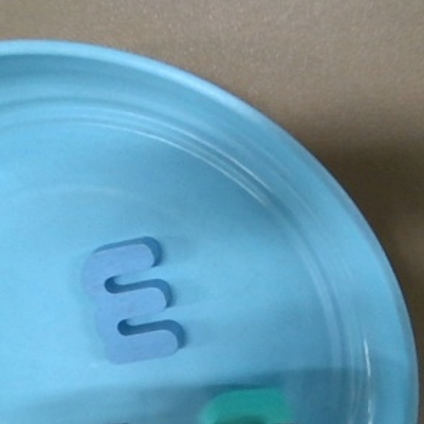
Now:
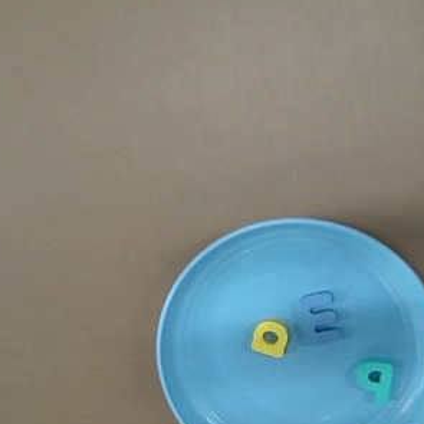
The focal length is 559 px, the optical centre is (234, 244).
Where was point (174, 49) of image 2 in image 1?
out of view
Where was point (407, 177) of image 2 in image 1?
out of view
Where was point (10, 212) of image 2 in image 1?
out of view
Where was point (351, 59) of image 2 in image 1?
out of view
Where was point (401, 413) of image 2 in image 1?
out of view
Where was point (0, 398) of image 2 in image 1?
out of view
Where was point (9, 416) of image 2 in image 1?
out of view
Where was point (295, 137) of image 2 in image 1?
out of view
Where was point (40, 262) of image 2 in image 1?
out of view
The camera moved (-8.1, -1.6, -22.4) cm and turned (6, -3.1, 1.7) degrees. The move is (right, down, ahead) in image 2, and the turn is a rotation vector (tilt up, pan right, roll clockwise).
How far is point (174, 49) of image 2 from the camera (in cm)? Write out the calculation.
Match in image 1: out of view, so can't triangulate
Depth ≈ 37.7 cm
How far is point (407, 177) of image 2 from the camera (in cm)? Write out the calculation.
Match in image 1: out of view, so can't triangulate
Depth ≈ 37.3 cm
